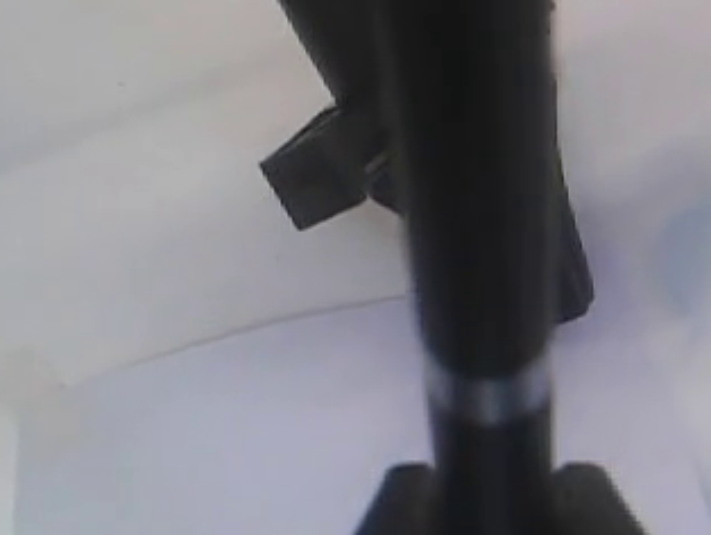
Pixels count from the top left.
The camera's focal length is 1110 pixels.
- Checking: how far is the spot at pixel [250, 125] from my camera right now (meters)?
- 0.434 m.
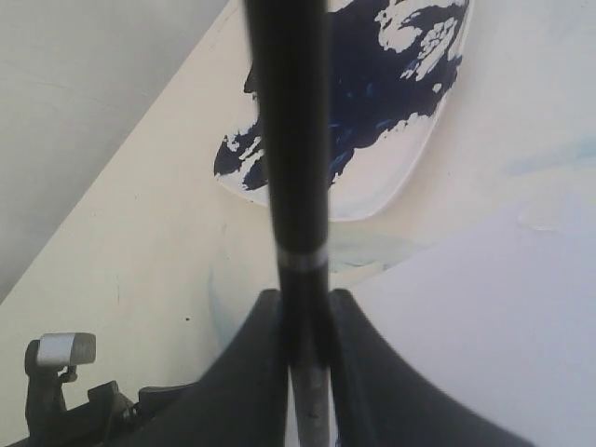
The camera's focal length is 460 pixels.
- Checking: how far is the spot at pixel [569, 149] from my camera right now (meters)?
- 0.245 m.
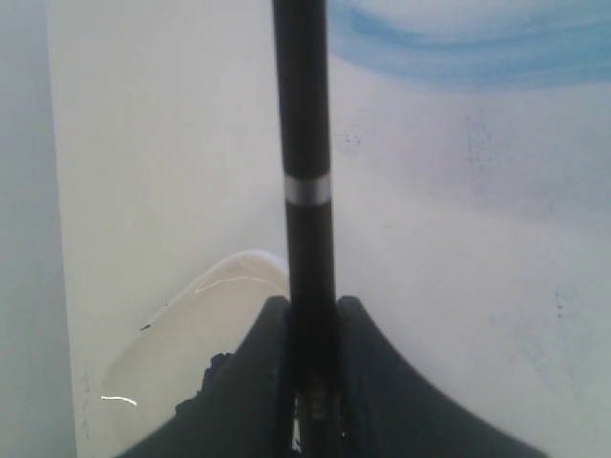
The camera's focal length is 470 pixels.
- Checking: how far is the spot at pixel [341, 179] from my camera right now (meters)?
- 0.183 m.
